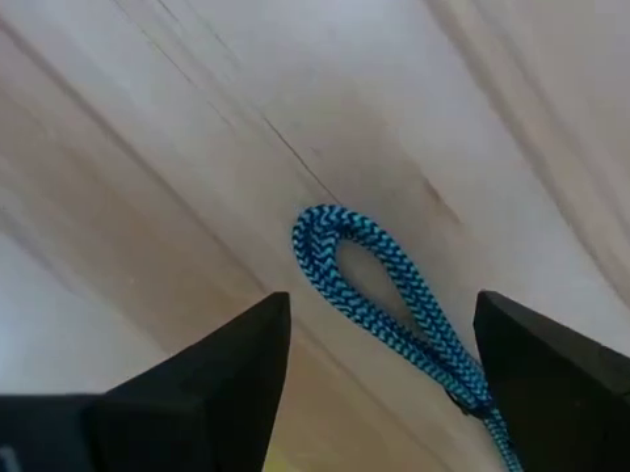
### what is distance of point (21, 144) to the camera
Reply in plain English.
That's 4.4 inches.

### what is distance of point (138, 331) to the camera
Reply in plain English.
That's 4.8 inches.

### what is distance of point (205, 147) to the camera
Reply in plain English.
That's 4.4 inches.

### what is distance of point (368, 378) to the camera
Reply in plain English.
That's 5.0 inches.

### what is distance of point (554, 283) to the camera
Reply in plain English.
That's 4.7 inches.

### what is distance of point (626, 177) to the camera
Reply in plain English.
That's 4.5 inches.

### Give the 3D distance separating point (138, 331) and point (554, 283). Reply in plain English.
Just about 4.8 inches.

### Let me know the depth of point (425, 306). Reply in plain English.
4.6 inches or so.

